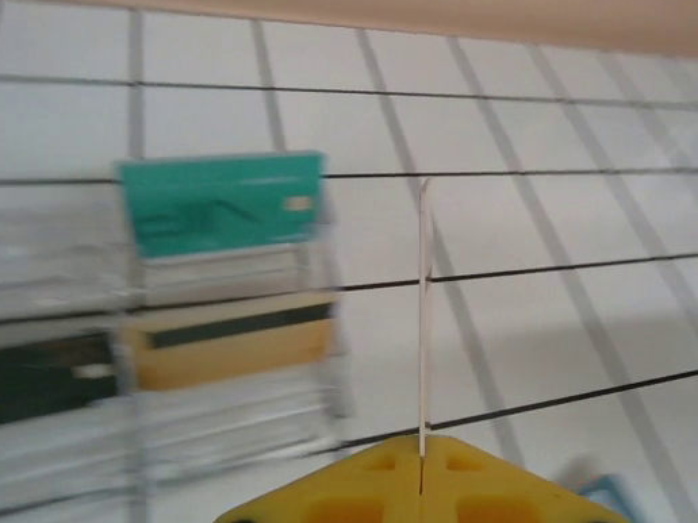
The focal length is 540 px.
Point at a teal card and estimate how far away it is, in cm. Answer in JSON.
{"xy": [225, 204], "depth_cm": 24.6}
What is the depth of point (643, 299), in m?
0.417
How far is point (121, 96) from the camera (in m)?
0.395
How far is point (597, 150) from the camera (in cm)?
51.6
